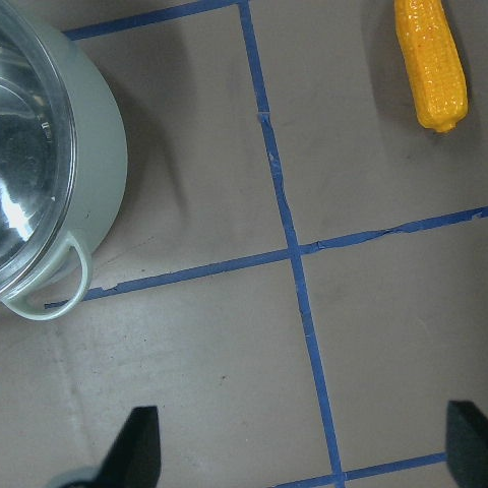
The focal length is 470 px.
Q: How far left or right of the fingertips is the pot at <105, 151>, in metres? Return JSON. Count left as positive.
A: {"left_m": 0.128}
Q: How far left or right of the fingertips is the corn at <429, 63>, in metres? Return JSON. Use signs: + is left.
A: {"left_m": -0.126}
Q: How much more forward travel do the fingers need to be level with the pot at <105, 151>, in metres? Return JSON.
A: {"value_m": 0.191}
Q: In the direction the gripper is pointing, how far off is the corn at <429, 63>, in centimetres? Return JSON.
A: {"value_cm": 25.1}
